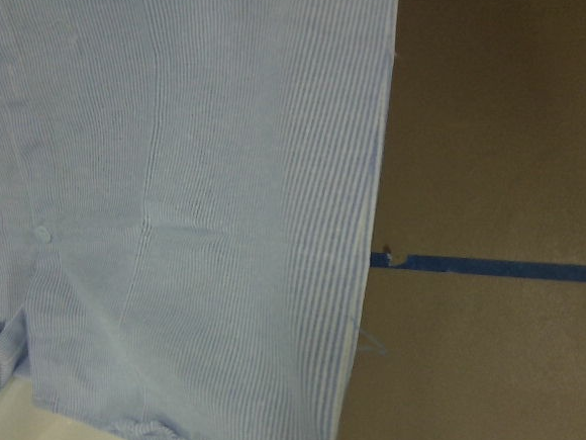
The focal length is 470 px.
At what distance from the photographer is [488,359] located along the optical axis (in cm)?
28.4

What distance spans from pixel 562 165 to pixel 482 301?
88 mm

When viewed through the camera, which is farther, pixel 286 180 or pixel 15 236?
pixel 15 236

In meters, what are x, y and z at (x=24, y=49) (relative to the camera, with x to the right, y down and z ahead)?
(-0.166, -0.106, 0.288)

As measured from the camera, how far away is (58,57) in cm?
28.2

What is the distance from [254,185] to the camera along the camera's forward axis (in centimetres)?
22.8

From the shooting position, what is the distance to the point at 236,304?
0.744 ft

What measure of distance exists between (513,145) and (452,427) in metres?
0.192

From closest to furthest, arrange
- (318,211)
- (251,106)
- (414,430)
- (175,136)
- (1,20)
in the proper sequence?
(318,211) → (251,106) → (175,136) → (1,20) → (414,430)

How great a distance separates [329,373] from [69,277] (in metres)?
0.201

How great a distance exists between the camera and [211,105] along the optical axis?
24.9 centimetres

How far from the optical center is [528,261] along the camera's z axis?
0.255 metres

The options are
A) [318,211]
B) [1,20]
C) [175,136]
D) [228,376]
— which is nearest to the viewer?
[318,211]

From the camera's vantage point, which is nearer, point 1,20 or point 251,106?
point 251,106

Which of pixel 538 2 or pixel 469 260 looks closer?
pixel 538 2

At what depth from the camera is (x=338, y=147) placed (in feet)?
0.635

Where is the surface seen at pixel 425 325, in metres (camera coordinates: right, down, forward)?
(0.082, 0.065, 0.289)

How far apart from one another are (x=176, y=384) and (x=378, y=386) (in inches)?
5.95

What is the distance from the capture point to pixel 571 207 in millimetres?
238

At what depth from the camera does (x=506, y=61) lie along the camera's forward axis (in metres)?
0.223

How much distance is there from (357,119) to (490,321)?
0.513 feet

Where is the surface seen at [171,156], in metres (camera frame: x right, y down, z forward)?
(-0.069, -0.036, 0.264)

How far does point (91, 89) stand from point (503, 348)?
29.2cm
